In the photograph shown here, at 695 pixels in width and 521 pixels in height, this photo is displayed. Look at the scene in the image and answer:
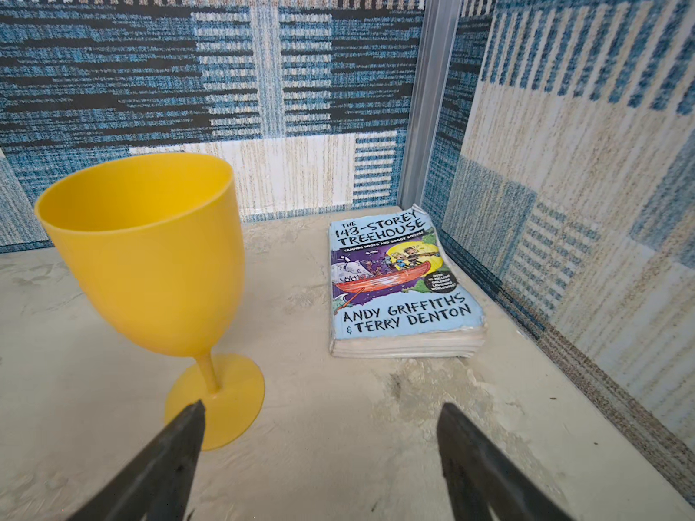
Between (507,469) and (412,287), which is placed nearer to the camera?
(507,469)

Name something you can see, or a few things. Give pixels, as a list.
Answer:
- yellow glass (152,253)

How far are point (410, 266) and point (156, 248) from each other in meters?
0.256

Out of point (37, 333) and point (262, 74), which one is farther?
point (262, 74)

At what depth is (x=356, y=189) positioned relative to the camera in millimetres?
503

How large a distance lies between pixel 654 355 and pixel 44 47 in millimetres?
644

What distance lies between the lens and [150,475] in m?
0.064

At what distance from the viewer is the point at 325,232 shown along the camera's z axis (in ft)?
1.372

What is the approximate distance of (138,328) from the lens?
126mm

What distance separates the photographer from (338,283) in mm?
305

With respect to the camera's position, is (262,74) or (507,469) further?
(262,74)

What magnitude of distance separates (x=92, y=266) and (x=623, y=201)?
352 mm

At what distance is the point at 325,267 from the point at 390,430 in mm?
185

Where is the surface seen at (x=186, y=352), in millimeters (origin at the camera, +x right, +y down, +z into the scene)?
(-88, 47, 152)

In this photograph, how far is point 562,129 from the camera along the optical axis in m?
0.290

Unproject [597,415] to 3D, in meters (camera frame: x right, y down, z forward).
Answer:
(0.186, 0.108, 0.239)

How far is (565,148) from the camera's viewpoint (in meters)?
0.290

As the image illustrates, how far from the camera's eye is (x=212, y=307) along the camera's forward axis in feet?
0.456
